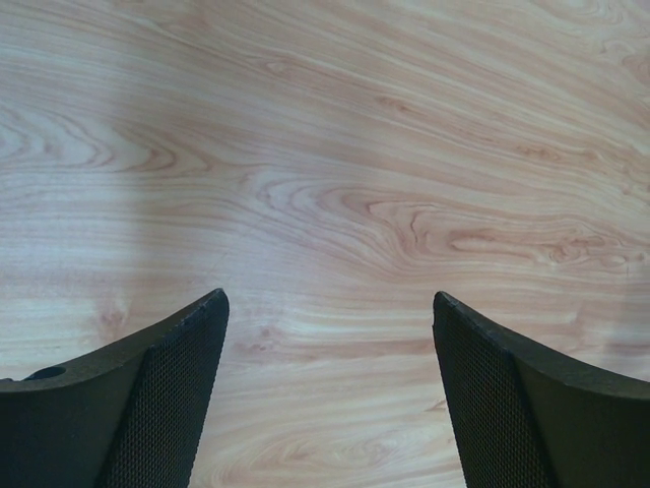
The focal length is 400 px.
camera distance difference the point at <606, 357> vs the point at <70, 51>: 295 millimetres
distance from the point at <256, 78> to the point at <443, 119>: 133 millimetres
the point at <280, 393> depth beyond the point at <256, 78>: 69 millimetres
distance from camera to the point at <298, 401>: 293 millimetres
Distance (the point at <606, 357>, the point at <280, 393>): 416 millimetres
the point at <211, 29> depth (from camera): 200 millimetres
